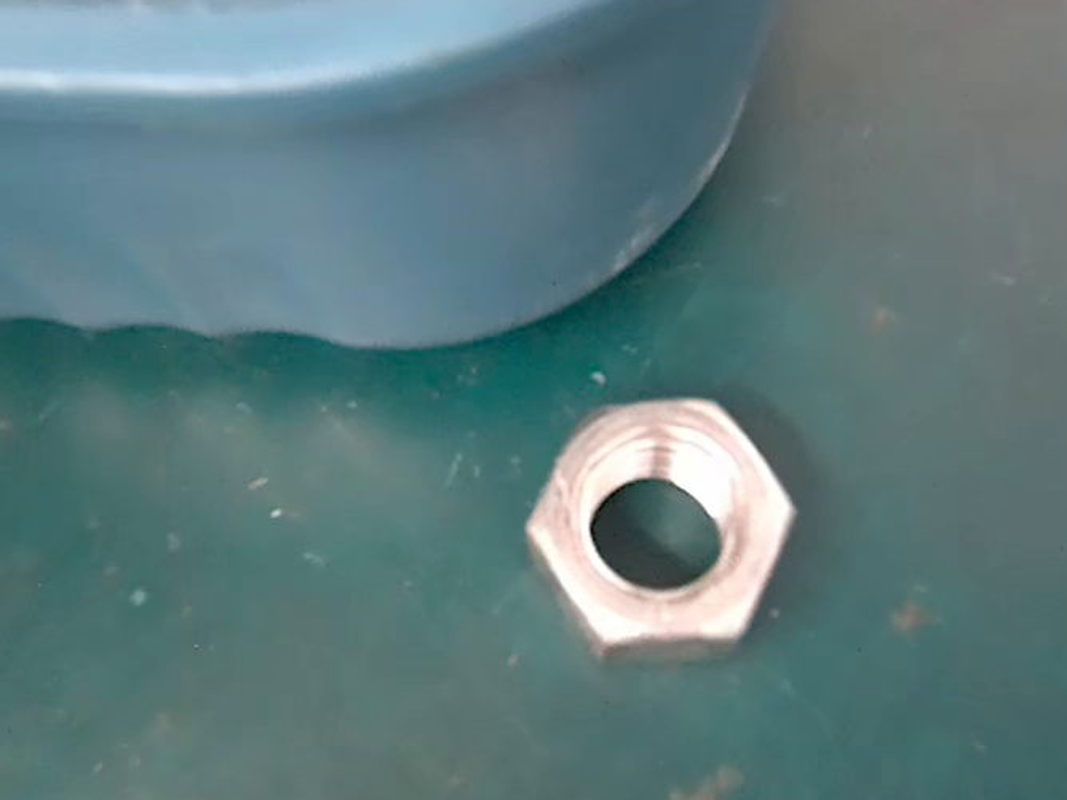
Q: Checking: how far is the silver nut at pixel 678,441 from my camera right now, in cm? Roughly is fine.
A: It's roughly 12 centimetres from the lens.
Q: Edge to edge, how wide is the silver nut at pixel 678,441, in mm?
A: Something like 25 millimetres.
